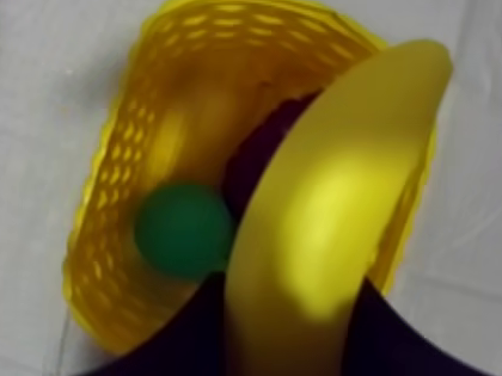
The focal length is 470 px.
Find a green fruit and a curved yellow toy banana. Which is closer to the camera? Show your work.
Green fruit: at (183, 222), depth ≈ 26.6 cm
Curved yellow toy banana: at (347, 161), depth ≈ 9.9 cm
Compare the depths: 9.9 < 26.6
Answer: curved yellow toy banana
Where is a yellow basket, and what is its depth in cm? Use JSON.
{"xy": [242, 47], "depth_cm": 29.8}
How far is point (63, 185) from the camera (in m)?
0.297
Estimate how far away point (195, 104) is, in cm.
31.7
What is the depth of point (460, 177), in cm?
38.5
